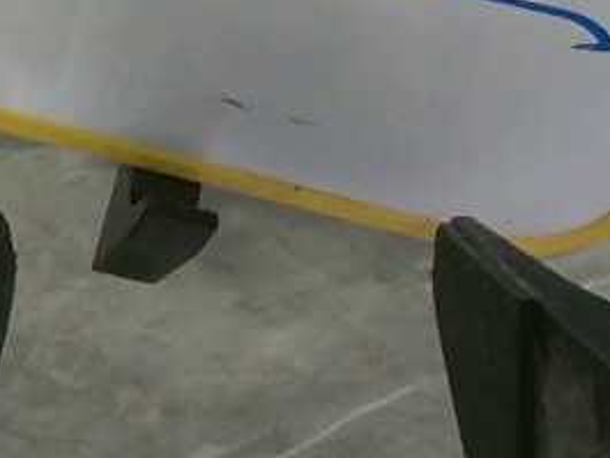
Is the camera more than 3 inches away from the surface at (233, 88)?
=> yes
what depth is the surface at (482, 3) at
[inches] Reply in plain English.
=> The camera sees the surface at (482, 3) at a depth of 4.6 inches.
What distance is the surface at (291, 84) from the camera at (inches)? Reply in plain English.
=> In camera coordinates, the surface at (291, 84) has a depth of 5.3 inches.
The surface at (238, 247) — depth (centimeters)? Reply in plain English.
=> The z-distance from the camera to the surface at (238, 247) is 19.9 centimeters.
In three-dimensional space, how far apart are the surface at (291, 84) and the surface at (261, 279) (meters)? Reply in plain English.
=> A straight line from the surface at (291, 84) to the surface at (261, 279) would be 0.078 meters long.
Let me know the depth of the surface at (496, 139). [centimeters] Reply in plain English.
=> From the lens, the surface at (496, 139) is about 14.6 centimeters away.
